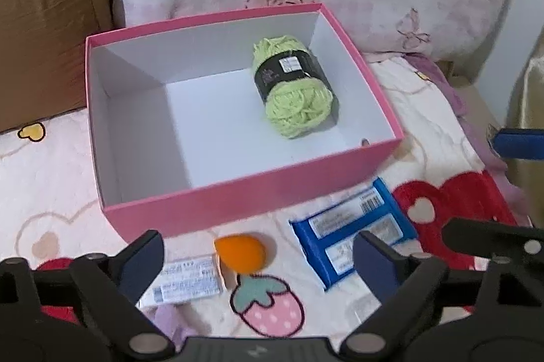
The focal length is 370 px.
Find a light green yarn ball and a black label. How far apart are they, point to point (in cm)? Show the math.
Light green yarn ball: pixel (296, 107), depth ≈ 39.3 cm
Black label: pixel (291, 65), depth ≈ 41.0 cm
Difference across the image ≈ 5.1 cm
Depth difference = 41.0 - 39.3 = 1.7 cm
Distance = sqrt(difference across the image^2 + depth difference^2) = sqrt(5.1^2 + 1.7^2) = 5.4 cm
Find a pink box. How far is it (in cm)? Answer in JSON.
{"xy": [189, 154], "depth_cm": 41.9}
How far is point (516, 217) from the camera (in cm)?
40.8
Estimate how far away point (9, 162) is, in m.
0.38
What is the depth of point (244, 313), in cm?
34.0
